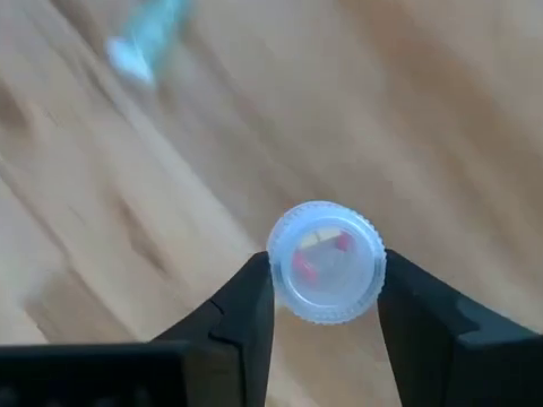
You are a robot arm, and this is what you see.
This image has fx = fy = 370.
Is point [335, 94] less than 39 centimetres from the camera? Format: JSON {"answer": true}
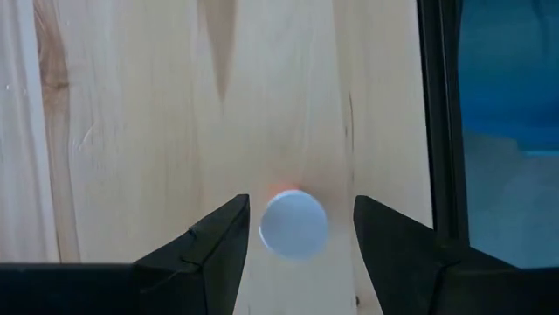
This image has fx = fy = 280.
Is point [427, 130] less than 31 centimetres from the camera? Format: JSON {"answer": true}
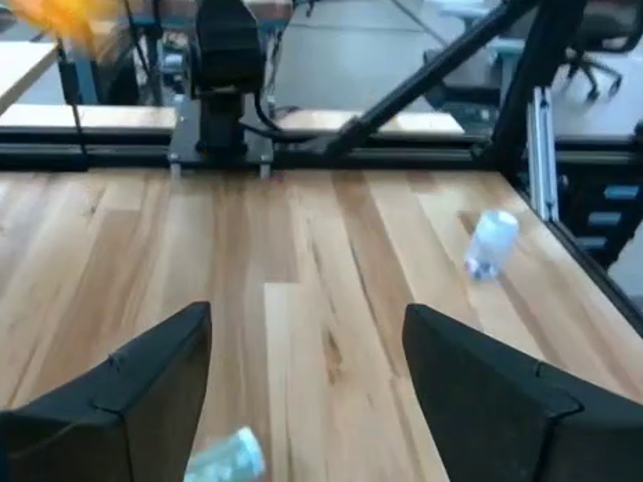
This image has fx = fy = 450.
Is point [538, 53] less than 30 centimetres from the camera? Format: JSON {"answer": false}
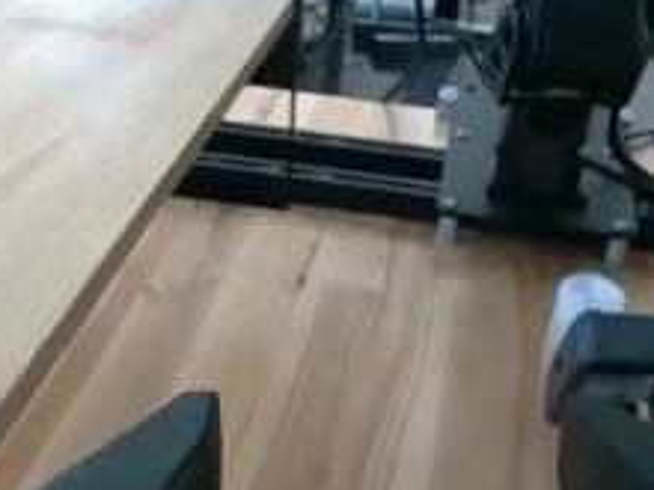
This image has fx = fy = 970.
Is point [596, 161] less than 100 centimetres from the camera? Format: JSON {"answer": true}
